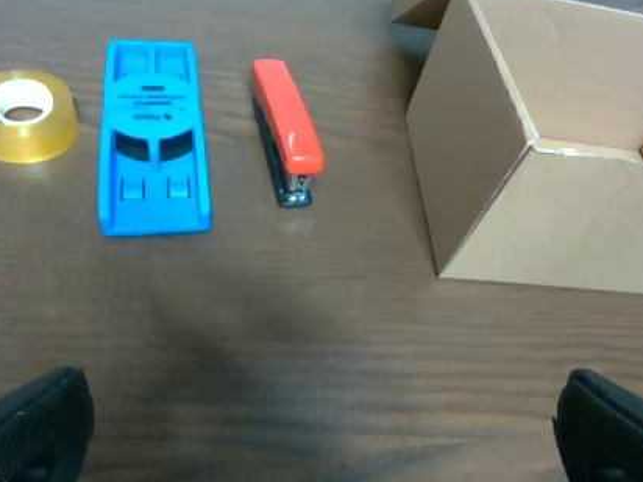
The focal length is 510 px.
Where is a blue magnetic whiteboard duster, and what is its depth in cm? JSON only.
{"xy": [152, 152], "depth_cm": 26.0}
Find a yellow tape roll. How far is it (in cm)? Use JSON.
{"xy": [27, 141], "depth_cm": 25.7}
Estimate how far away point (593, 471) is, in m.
0.084
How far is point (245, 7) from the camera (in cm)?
40.5
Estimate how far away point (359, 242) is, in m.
0.275
